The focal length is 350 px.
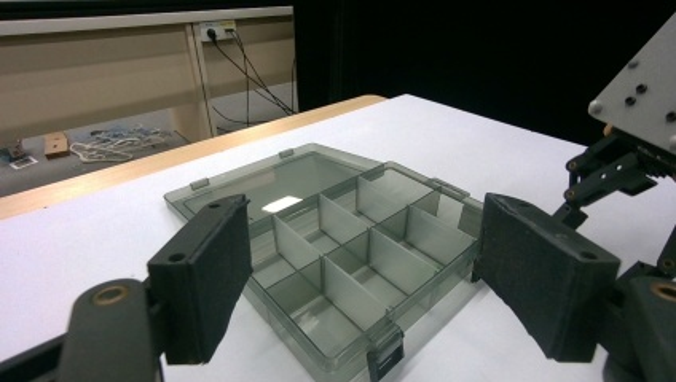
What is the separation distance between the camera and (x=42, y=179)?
5.517 feet

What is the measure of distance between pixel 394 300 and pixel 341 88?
141.4 centimetres

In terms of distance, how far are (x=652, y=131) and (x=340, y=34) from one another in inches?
56.79

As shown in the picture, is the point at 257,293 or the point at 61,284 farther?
the point at 61,284

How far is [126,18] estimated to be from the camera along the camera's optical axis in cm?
134.3

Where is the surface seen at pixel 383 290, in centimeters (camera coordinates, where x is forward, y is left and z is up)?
(27.0, -3.5, -7.7)

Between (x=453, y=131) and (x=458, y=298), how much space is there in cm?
33.8

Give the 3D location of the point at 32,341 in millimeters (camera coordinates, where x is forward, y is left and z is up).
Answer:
(228, 203, -100)

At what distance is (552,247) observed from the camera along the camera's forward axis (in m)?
0.073

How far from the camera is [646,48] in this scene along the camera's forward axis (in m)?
0.182

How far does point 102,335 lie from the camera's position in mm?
55

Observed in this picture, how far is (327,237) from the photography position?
0.318 metres

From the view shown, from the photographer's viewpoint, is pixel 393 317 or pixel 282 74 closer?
pixel 393 317

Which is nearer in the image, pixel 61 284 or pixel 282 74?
pixel 61 284

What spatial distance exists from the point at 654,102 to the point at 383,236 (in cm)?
17.3

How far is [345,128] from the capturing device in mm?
546

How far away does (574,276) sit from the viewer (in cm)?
6.7
